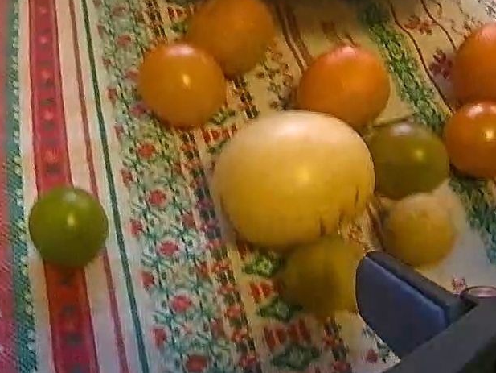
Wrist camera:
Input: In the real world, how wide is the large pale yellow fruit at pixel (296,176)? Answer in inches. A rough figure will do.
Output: 2
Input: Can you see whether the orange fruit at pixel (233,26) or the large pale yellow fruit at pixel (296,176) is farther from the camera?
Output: orange fruit
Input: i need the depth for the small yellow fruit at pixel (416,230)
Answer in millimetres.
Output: 190
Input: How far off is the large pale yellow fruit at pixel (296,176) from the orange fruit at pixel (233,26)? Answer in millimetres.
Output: 90
